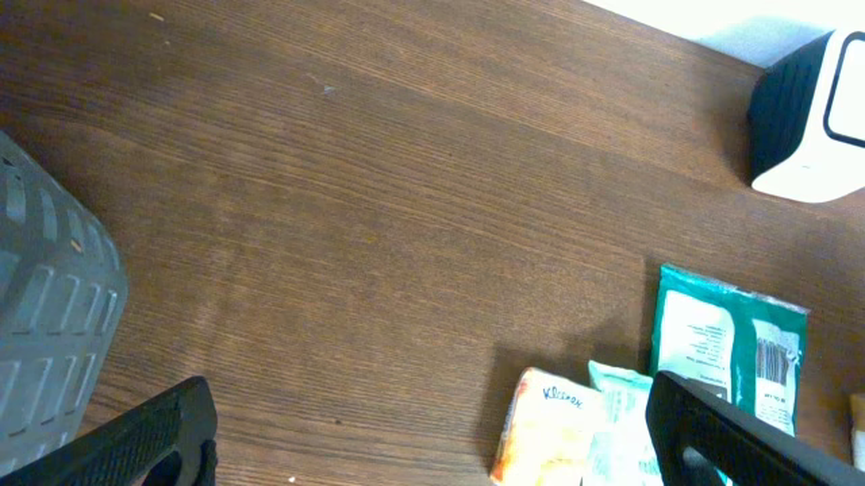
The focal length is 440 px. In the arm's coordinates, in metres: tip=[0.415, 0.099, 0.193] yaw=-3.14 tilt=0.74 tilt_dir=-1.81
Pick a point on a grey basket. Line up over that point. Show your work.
Grey basket: at (64, 285)
Where the gripper would land: (364, 373)
Gap right in the picture ≈ -0.136 m
Gap up in the picture ≈ 0.036 m
Picture right, in the arm's axes = (cos(yaw), sin(yaw)) = (cos(-3.14), sin(-3.14)) = (-1.000, -0.002)
Picture up, in the arm's axes = (-sin(yaw), cos(yaw)) = (0.002, -1.000)
Move = gap right × picture right + gap up × picture up = -0.136 × (-1.000, -0.002) + 0.036 × (0.002, -1.000) = (0.136, -0.036) m
Goal = tip + move = (0.415, 0.099) + (0.136, -0.036) = (0.551, 0.063) m
Length of the move = √(0.136² + (-0.036)²) = 0.141 m
Already lined up (within 0.02 m)? 0.141 ≥ 0.02, so no
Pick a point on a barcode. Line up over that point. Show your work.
Barcode: at (773, 362)
Where the gripper would land: (364, 373)
Gap right in the picture ≈ 0.318 m
Gap up in the picture ≈ 0.009 m
Picture right, in the arm's axes = (cos(yaw), sin(yaw)) = (cos(-3.14), sin(-3.14)) = (-1.000, -0.002)
Picture up, in the arm's axes = (-sin(yaw), cos(yaw)) = (0.002, -1.000)
Move = gap right × picture right + gap up × picture up = 0.318 × (-1.000, -0.002) + 0.009 × (0.002, -1.000) = (-0.318, -0.010) m
Goal = tip + move = (0.415, 0.099) + (-0.318, -0.010) = (0.097, 0.089) m
Length of the move = √((-0.318)² + (-0.010)²) = 0.318 m
Already lined up (within 0.02 m)? 0.318 ≥ 0.02, so no
